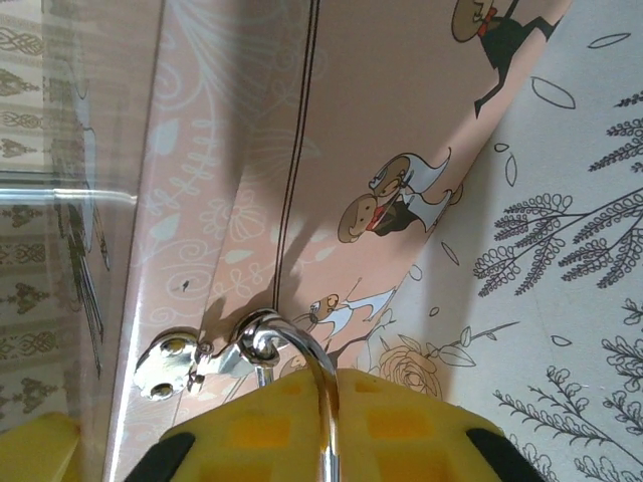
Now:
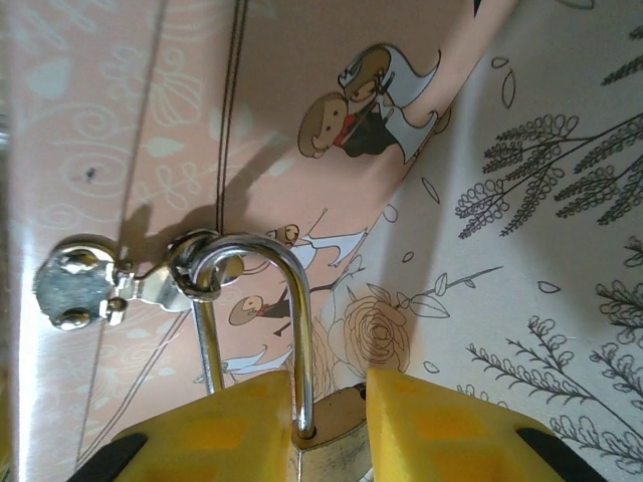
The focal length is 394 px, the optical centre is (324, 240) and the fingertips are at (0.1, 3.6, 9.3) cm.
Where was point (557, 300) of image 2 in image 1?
[569, 352]
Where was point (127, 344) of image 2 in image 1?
[197, 406]
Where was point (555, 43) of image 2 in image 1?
[546, 135]
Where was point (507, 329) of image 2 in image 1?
[528, 377]
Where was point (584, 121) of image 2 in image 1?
[577, 200]
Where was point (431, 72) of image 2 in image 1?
[443, 164]
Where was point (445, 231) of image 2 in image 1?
[466, 289]
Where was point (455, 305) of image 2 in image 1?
[480, 355]
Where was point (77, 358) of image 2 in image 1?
[160, 422]
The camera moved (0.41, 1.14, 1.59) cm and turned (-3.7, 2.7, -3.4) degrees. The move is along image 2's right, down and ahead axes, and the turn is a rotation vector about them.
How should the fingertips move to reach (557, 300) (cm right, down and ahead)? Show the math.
Same point in image 1: (569, 352)
Lens distortion: small
Without the rotation = (569, 352) rotated by (3.7, -2.7, 3.4) degrees = (534, 335)
Parallax in y = 335 - 300 = 35 px
Pixels from centre = 335 - 240 = 95 px
Depth = (focal length * move down - pixels from centre * move ahead) / parallax = (394 * 1.14 - 95 * 1.59) / 35 = (449.16 - 151.05) / 35 = 298.11 / 35 = 8.5 cm
Right of the camera = (x - centre x) * depth / focal length = (557 - 324) * 8.5 / 394 = 5.0 cm
Down from the camera = (y - centre y) * depth / focal length = (300 - 240) * 8.5 / 394 = 1.3 cm
Offset = (right, down, depth) - fingertips = (5.0, 1.3, 8.5) - (0.1, 3.6, 9.3) = (4.9, -2.3, -0.8) cm
Is that point where the fingertips would close? no
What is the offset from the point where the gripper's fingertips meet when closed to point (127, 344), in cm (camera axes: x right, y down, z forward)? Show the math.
Same point in image 1: (197, 406)
Lens distortion: small
Without the rotation = (197, 406) rotated by (3.7, -2.7, 3.4) degrees = (171, 371)
Parallax in x = 171 - 127 = 44 px
Pixels from centre = 171 - 324 = -153 px
Depth = (focal length * move right - pixels from centre * move ahead) / parallax = (394 * 0.41 - (-153) * 1.59) / 44 = (161.54 - (-243.27)) / 44 = 404.81 / 44 = 9.2 cm
Right of the camera = (x - centre x) * depth / focal length = (127 - 324) * 9.2 / 394 = -4.6 cm
Down from the camera = (y - centre y) * depth / focal length = (344 - 240) * 9.2 / 394 = 2.4 cm
Offset = (right, down, depth) - fingertips = (-4.6, 2.4, 9.2) - (0.1, 3.6, 9.3) = (-4.7, -1.2, -0.1) cm
Is that point where the fingertips would close? maybe
